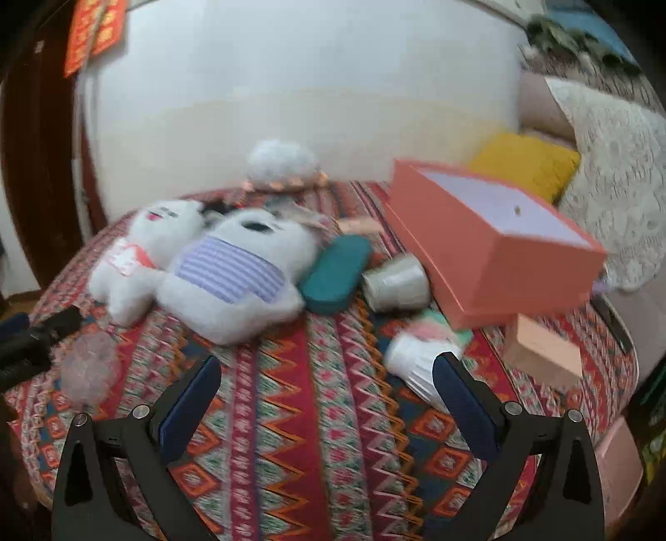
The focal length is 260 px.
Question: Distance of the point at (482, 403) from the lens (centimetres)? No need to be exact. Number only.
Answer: 7

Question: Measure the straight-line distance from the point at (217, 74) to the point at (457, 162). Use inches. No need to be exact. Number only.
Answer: 33

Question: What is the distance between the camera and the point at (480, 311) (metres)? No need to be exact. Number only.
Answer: 0.26

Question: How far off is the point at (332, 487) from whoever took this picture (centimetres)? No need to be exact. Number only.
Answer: 15

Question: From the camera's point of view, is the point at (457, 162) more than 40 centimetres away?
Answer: yes

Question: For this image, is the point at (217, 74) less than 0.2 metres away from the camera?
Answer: no

